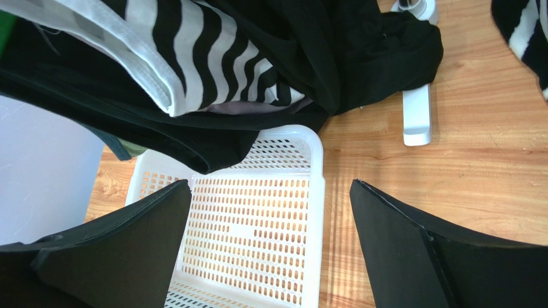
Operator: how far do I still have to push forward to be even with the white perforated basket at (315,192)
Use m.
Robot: 0.070 m.
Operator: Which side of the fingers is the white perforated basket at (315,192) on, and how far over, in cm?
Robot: 4.7 cm right.
